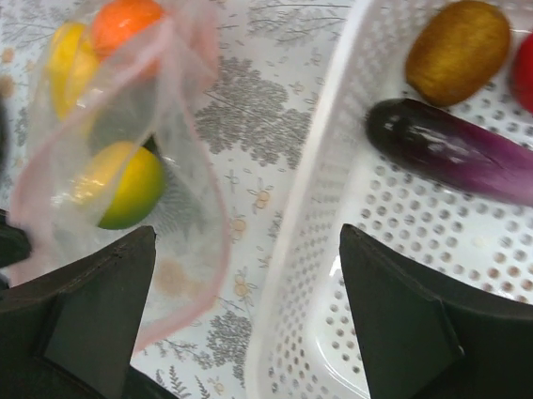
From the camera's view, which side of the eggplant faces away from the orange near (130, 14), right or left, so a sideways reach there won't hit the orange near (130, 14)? Right.
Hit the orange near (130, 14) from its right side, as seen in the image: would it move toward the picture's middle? No.
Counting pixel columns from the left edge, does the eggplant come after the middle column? Yes.
